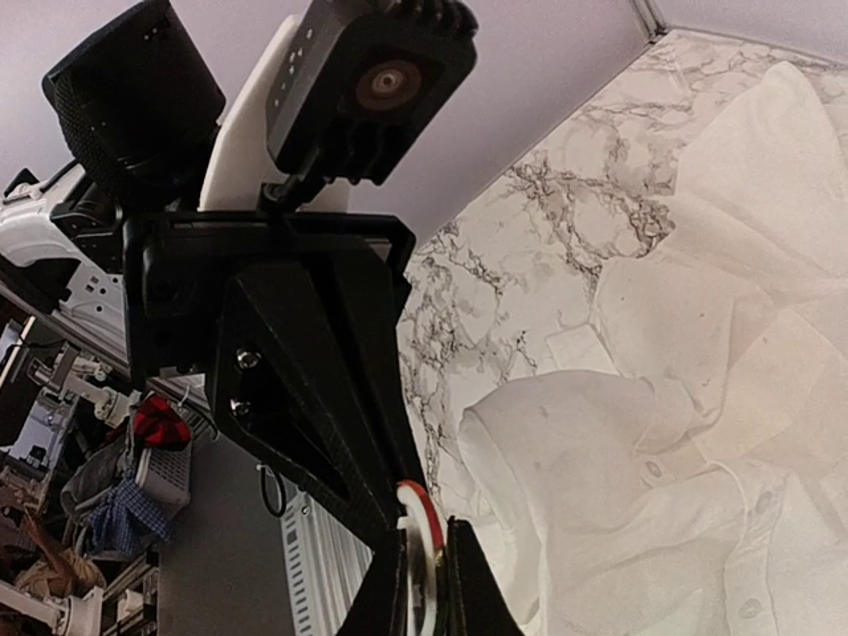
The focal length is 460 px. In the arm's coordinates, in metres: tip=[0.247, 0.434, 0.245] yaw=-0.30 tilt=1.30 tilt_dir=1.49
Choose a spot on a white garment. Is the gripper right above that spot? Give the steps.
White garment: at (664, 497)
Where the gripper would land: (558, 582)
Error right in the picture ≈ 0.039 m
Error up in the picture ≈ 0.031 m
Picture right, in the arm's axes = (cos(yaw), sin(yaw)) = (cos(-0.30), sin(-0.30)) = (0.955, -0.296)
Picture up, in the arm's axes = (-sin(yaw), cos(yaw)) = (0.296, 0.955)
Move = error right × picture right + error up × picture up = 0.039 × (0.955, -0.296) + 0.031 × (0.296, 0.955) = (0.046, 0.018) m
Target = tip + move = (0.247, 0.434) + (0.046, 0.018) = (0.293, 0.452) m
Length of the move = √(0.046² + 0.018²) = 0.049 m
Lined up (within 0.02 m)? 0.049 ≥ 0.02, so no
